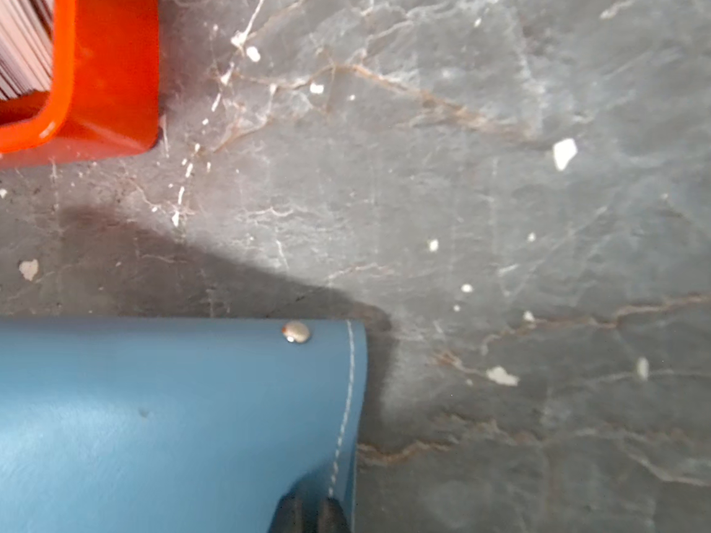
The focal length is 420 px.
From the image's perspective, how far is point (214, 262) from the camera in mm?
113

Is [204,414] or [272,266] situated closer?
[204,414]

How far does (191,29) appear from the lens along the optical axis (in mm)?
117

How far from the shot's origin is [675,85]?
9.5cm

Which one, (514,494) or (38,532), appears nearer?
(38,532)

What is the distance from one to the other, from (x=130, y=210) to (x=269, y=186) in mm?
45

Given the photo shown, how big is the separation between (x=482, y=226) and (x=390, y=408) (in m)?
0.046

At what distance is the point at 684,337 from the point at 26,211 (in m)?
0.181

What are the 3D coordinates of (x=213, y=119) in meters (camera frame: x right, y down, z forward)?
(-0.041, -0.039, 0.115)

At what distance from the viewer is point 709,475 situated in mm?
91

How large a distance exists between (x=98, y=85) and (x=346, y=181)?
6.0 centimetres

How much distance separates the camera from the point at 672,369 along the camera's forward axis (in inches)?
3.65

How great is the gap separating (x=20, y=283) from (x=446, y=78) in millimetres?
142

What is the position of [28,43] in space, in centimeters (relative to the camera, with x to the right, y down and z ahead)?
(-8.0, -5.1, 9.4)

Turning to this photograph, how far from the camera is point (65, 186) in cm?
12.4

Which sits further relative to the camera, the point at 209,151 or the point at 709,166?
the point at 209,151

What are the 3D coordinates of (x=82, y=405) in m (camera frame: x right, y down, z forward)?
(-0.054, 0.026, 0.076)

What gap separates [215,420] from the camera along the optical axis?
0.270 feet

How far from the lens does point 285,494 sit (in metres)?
0.088

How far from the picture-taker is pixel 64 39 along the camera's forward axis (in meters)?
0.076

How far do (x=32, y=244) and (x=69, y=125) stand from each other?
0.067 meters
